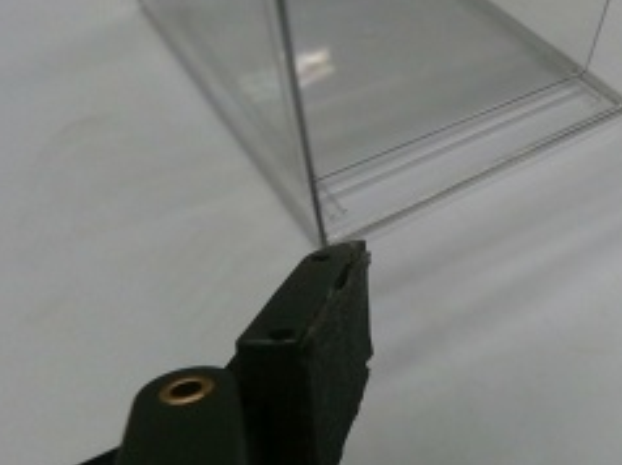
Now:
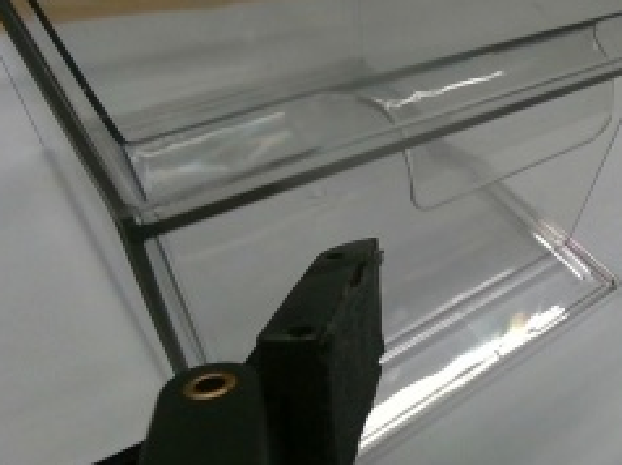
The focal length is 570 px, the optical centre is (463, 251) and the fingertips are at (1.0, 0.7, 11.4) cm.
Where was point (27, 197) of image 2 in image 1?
[129, 40]
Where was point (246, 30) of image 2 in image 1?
out of view
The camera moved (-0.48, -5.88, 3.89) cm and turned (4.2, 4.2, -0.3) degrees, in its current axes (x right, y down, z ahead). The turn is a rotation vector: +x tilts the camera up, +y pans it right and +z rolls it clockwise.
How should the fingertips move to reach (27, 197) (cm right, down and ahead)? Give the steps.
Same point in image 1: (129, 40)
Lens distortion: small
With the camera's turn undone = (129, 40) rotated by (-4.2, -4.2, 0.3) degrees = (81, 76)
Disparity in y = 76 - 197 = -121 px
Pixels from centre = 76 - 251 = -175 px
Depth = (focal length · move down - pixels from centre · move ahead) / disparity = (570 · (-5.88) - (-175) · 3.89) / (-121) = (-3351.6 - (-680.75)) / (-121) = -2670.85 / (-121) = 22.1 cm
Right of the camera ≈ -17.1 cm
Down from the camera ≈ -2.1 cm
Offset = (right, down, depth) - fingertips = (-17.1, -2.1, 22.1) - (1.0, 0.7, 11.4) = (-18.1, -2.8, 10.7) cm
Would the fingertips close on that exact spot? no
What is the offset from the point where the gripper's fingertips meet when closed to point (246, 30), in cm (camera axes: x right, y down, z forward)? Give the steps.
Same point in image 1: out of view, so can't triangulate
Estimated depth ≈ 26.5 cm
Right of the camera = (x - centre x) · depth / focal length = (246 - 463) · 26.5 / 570 = -10.1 cm
Down from the camera = (y - centre y) · depth / focal length = (30 - 251) · 26.5 / 570 = -10.3 cm
Offset = (right, down, depth) - fingertips = (-10.1, -10.3, 26.5) - (1.0, 0.7, 11.4) = (-11.1, -11.0, 15.1) cm
Would the fingertips close on that exact spot? no
